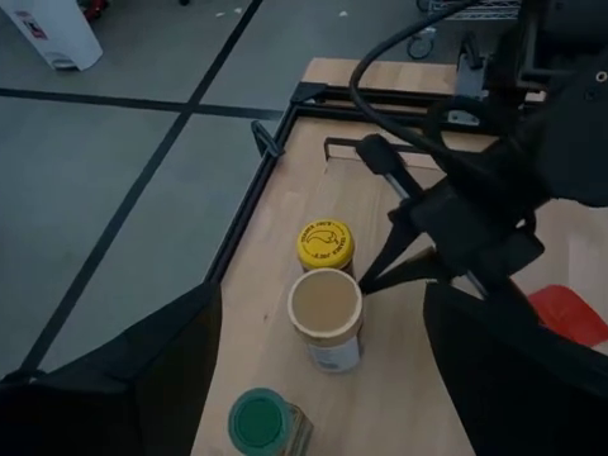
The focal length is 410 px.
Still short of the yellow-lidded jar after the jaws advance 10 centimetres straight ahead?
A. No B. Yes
B.
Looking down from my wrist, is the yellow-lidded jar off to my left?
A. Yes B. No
B.
